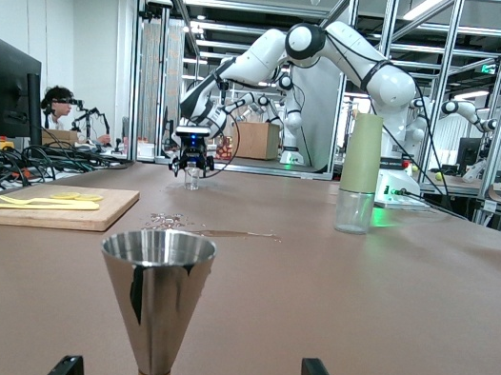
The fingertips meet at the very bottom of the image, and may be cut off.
To line the gripper up with the jigger in its own frame, it must move 4.9 centimetres up.
The jigger lies to the gripper's left.
